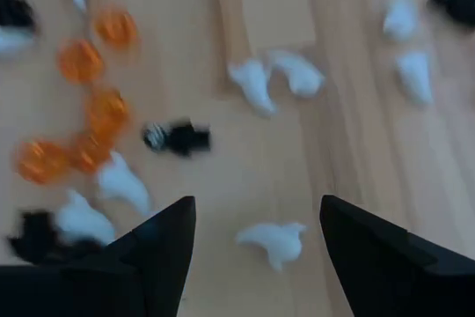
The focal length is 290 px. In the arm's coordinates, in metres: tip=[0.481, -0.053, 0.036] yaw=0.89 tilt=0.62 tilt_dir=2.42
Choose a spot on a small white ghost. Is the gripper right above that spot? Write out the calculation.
Small white ghost: pixel (275, 237)
Going straight down, the gripper lands at: (247, 216)
Offset right in the picture: about 0.014 m
Offset up in the picture: about -0.011 m
Picture right, in the arm's axes = (cos(yaw), sin(yaw)) = (cos(0.89), sin(0.89)) = (0.629, 0.777)
Picture up, in the arm's axes = (-sin(yaw), cos(yaw)) = (-0.777, 0.629)
Move = offset right * picture right + offset up * picture up = 0.014 * (0.629, 0.777) + (-0.011) * (-0.777, 0.629) = (0.017, 0.004) m
Target = tip + move = (0.481, -0.053) + (0.017, 0.004) = (0.498, -0.049) m
Length of the move = sqrt(0.017^2 + 0.004^2) = 0.017 m
Lined up (within 0.02 m)? 0.017 < 0.02, so yes
